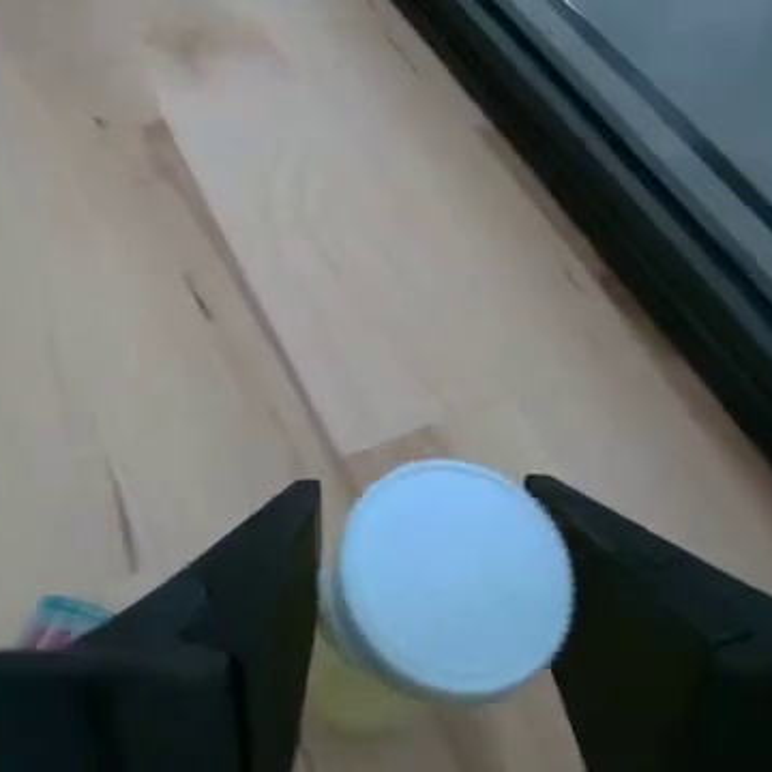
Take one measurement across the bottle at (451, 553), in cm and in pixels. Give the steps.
True span: about 2.5 cm
Edges: (435, 701), (461, 462)
Span in the image = sqrt((461 - 435)^2 + (701 - 462)^2) = 240 px
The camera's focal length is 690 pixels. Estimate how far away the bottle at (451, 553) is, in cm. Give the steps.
Depth = focal length * true span / span in the image = 690 * 2.5 / 240 = 7.2 cm
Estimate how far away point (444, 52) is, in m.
0.227
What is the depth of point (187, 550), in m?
0.130
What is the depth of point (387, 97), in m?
0.210
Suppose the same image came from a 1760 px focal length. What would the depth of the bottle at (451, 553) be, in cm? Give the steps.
Depth = focal length * true span / span in the image = 1760 * 2.5 / 240 = 18.3 cm
